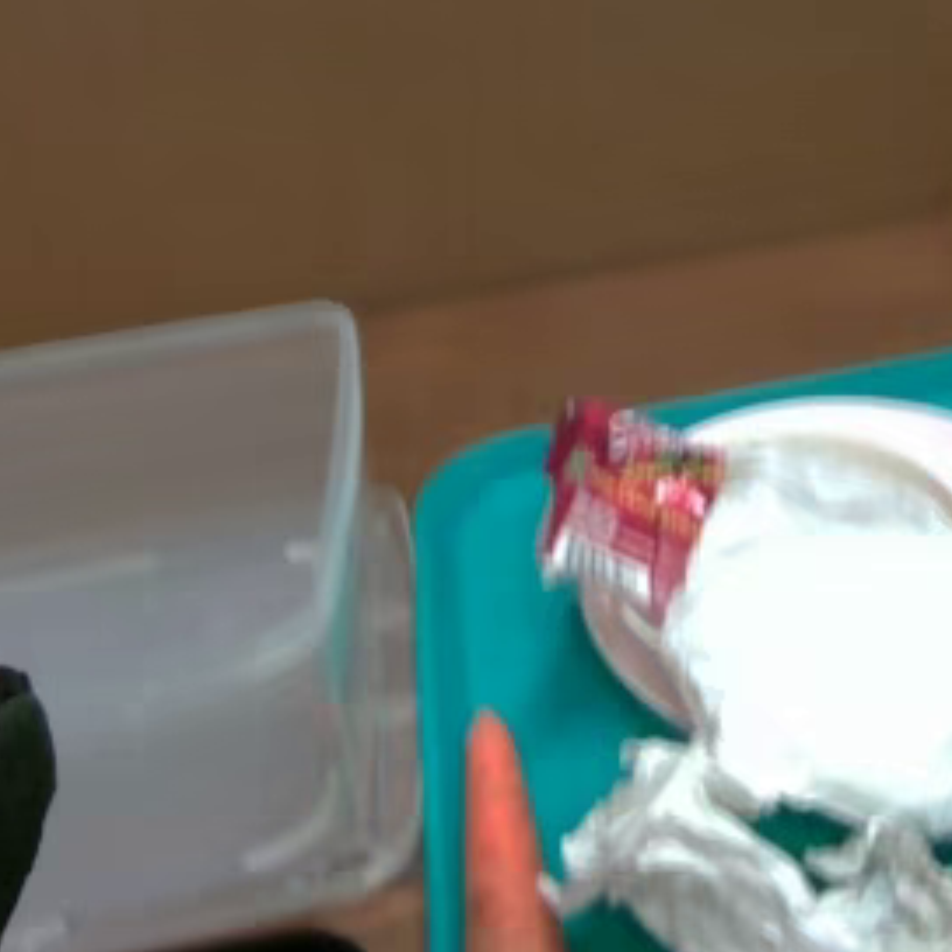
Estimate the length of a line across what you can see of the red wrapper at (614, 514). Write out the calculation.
True span ≈ 5.8 cm
Edges: (589, 580), (650, 423)
Span in the image = √((650 − 589)² + (580 − 423)²) = 168 px
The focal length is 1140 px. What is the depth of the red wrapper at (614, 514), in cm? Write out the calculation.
Distance from the camera = focal length × true span / span in the image = 1140 × 5.8 / 168 = 39.4 cm
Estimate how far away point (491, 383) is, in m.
0.58
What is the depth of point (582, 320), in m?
0.62
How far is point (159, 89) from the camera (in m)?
0.59
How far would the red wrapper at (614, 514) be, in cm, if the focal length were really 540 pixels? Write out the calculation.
Distance from the camera = focal length × true span / span in the image = 540 × 5.8 / 168 = 18.6 cm
